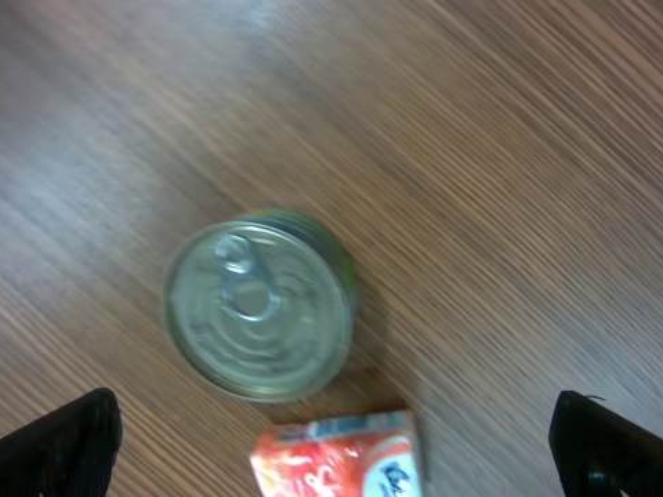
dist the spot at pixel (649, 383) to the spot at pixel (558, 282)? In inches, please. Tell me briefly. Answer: Somewhere around 2.4in.
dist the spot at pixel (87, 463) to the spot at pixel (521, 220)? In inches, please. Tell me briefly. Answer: Somewhere around 6.4in.
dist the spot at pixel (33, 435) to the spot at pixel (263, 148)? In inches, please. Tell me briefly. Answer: Somewhere around 5.5in.
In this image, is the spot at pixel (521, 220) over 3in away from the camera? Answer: Yes
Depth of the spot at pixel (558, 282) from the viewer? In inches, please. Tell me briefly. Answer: 7.2in, roughly.
